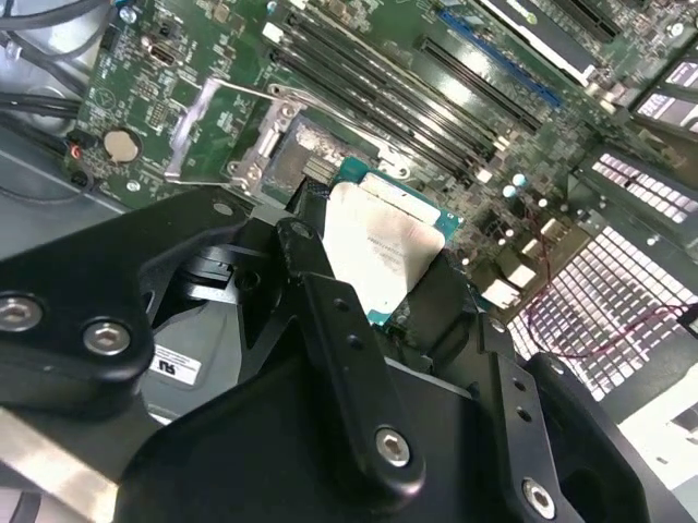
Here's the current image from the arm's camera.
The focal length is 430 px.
In this image, is the cpu at (384, 246) over 200 millimeters away from the camera? True or false? False
What distance separates the cpu at (384, 246) from the spot at (557, 360)? Report lengths in millimetres. 64
Find the distance between the spot at (312, 290) and the camera. Report lengths in millimetres. 90
For this image, determine the depth of the spot at (116, 142). Report lengths in millimetres. 266
depth check: the spot at (656, 235) vs the spot at (101, 219), which is farther spot at (101, 219)
Can you tell how far the spot at (557, 360) is from the camera? Report lengths in millimetres. 118
Determine whether the spot at (634, 141) or the spot at (129, 253) is closer to the camera. spot at (129, 253)
